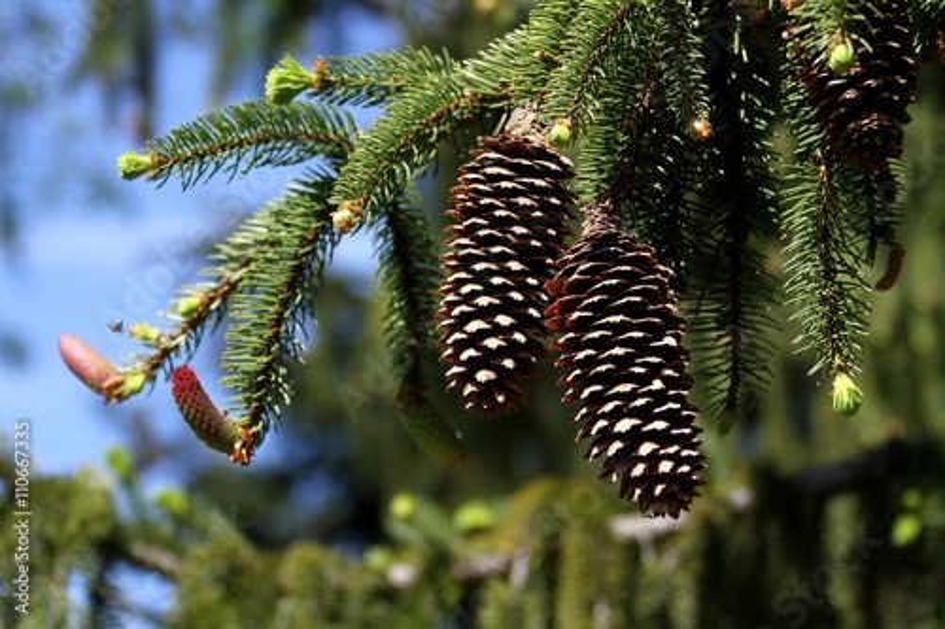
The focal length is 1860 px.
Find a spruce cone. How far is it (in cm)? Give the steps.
Pixel: (626, 363)
Edges: (588, 208), (664, 514)
Apparent size = sqrt((664 - 588)^2 + (514 - 208)^2) = 315 px
Physical size ≈ 11.5 cm
Depth = focal length * physical size / apparent size = 1860 * 11.5 / 315 = 67.9 cm
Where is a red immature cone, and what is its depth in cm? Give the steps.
Pixel: (205, 416)
Edges: (174, 371), (242, 463)
Apparent size = sqrt((242 - 174)^2 + (463 - 371)^2) = 114 px
Physical size ≈ 4.4 cm
Depth = focal length * physical size / apparent size = 1860 * 4.4 / 114 = 71.8 cm
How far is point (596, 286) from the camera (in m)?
0.684
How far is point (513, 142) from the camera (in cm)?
70.9
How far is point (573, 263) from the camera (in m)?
0.691
